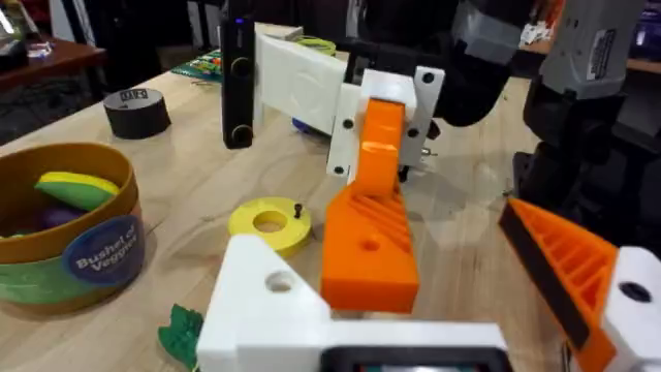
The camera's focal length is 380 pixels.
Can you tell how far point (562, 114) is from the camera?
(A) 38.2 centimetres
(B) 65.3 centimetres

(A) 38.2 centimetres

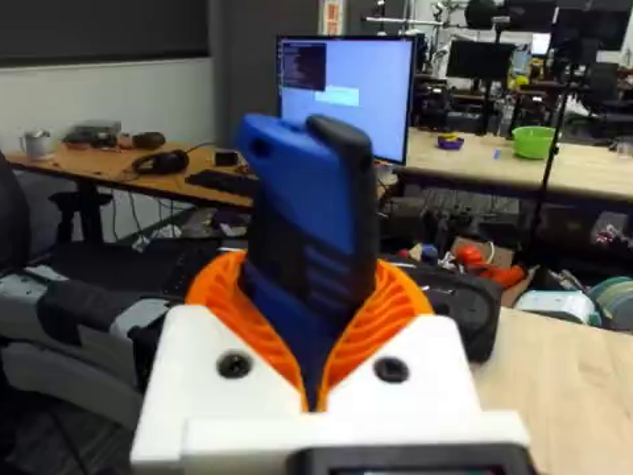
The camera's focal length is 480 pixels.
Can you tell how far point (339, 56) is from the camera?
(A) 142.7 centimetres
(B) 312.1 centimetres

(A) 142.7 centimetres

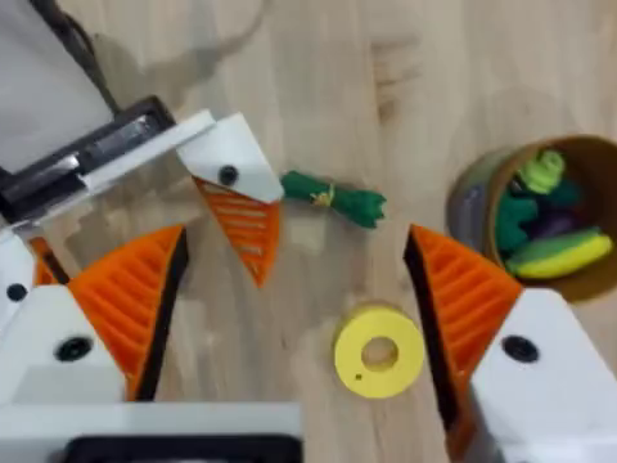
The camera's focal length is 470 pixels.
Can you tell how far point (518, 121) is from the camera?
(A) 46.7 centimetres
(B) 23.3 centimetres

(A) 46.7 centimetres

